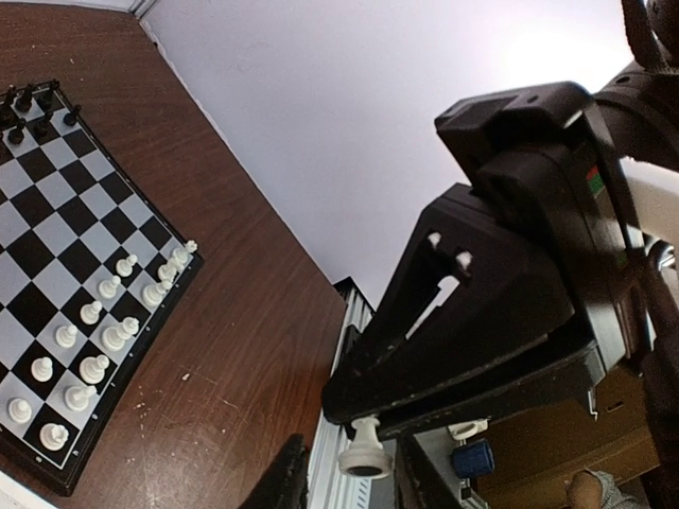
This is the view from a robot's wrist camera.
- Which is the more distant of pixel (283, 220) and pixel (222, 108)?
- Pixel (283, 220)
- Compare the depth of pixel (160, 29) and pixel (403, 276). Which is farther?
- Pixel (160, 29)
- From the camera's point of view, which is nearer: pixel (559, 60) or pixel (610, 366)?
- Pixel (610, 366)
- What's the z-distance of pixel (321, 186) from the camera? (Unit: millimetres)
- About 640 mm
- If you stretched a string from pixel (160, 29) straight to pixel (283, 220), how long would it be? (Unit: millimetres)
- About 467 mm
